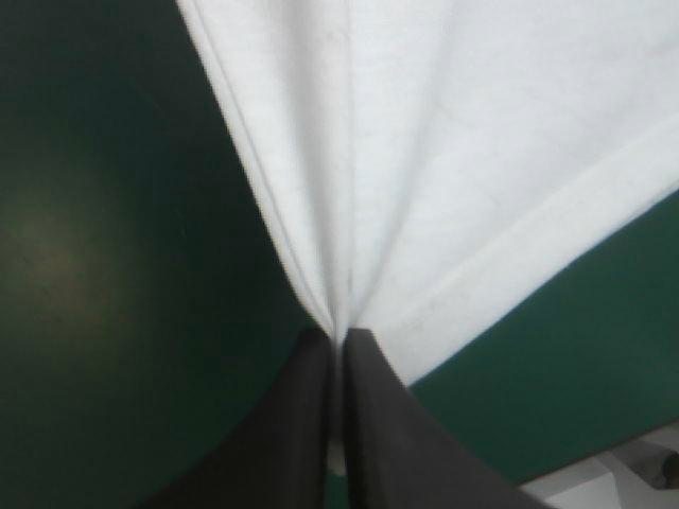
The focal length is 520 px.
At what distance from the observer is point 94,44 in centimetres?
17.9

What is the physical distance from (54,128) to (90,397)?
99mm

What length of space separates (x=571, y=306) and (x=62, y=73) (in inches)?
8.25

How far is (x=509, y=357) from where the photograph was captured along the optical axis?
0.218 meters

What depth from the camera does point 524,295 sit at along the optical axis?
206 millimetres

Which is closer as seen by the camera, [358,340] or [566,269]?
[358,340]

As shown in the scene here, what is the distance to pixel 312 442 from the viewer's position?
0.244ft

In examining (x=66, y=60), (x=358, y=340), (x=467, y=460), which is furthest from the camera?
(x=66, y=60)

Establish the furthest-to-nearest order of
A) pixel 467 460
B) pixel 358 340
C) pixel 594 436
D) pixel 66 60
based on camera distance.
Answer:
pixel 594 436 > pixel 66 60 > pixel 358 340 > pixel 467 460

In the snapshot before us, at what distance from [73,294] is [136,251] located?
27 millimetres

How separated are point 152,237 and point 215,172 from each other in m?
0.033

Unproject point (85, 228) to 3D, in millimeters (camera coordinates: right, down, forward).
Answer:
(-89, 0, 187)

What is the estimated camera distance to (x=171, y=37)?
0.600ft

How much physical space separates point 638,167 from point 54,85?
218mm

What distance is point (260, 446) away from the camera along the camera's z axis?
72mm

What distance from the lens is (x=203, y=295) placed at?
0.646 feet

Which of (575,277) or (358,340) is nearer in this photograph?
(358,340)

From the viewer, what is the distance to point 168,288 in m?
0.195

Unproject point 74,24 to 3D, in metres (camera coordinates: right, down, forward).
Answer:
(-0.087, -0.068, 0.177)

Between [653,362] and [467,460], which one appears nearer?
[467,460]

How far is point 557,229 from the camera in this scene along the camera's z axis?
0.682ft

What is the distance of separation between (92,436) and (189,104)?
13.0 centimetres

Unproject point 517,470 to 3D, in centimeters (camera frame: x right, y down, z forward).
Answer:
(7.9, 10.5, 22.9)
